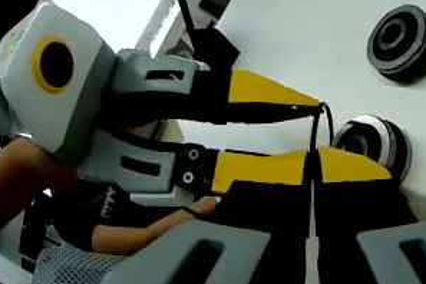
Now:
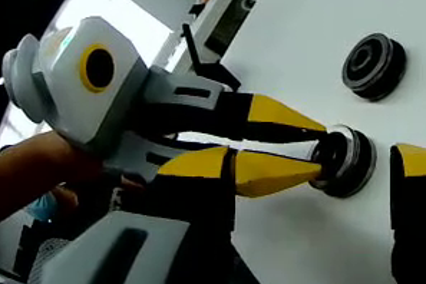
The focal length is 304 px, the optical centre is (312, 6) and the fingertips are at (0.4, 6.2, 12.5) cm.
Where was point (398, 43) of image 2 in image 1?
out of view
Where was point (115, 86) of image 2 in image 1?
[78, 82]
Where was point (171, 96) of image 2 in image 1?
[141, 83]
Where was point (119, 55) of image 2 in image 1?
[79, 46]
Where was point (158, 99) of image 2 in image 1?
[128, 89]
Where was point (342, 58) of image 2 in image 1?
[365, 32]
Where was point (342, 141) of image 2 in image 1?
[374, 137]
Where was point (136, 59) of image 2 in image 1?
[101, 46]
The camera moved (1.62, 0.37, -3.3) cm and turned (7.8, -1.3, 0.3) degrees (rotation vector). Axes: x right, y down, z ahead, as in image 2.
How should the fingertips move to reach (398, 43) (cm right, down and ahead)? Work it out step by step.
Same point in image 1: out of view, so can't triangulate
Estimated depth ≈ 19.2 cm
Right of the camera ≈ 5.6 cm
Down from the camera ≈ 2.4 cm
From the fingertips = (right, down, depth) - fingertips = (5.6, 2.4, 19.2) - (0.4, 6.2, 12.5) = (5.2, -3.8, 6.7) cm
Is that point where the fingertips would close? no
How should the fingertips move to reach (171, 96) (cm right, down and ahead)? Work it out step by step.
Same point in image 1: (141, 83)
Lens distortion: too large to triangulate
Estimated depth ≈ 17.6 cm
Right of the camera ≈ -9.2 cm
Down from the camera ≈ 5.9 cm
From the fingertips = (right, down, depth) - fingertips = (-9.2, 5.9, 17.6) - (0.4, 6.2, 12.5) = (-9.6, -0.3, 5.1) cm
Is that point where the fingertips would close? no
